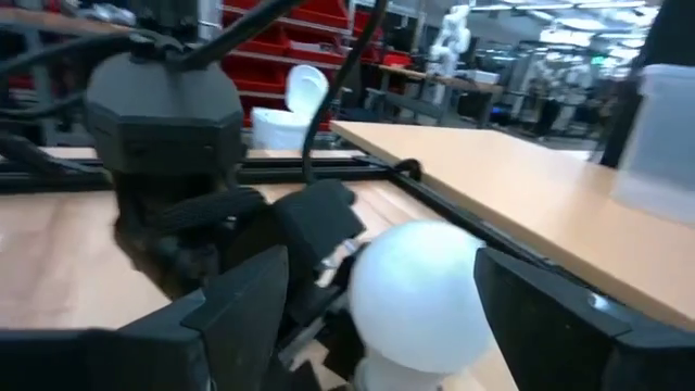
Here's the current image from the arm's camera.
1. Distance from point [40, 234] to point [553, 180], in centimetres?
87.0
2. Which is nearest the camera out of point [281, 86] and point [514, 189]?
point [514, 189]
3. What margin of depth does point [40, 234] have over point [27, 324], in centimetres?
9.5
4. What's nearer the camera in this picture, point [556, 17] or point [553, 180]?
point [553, 180]
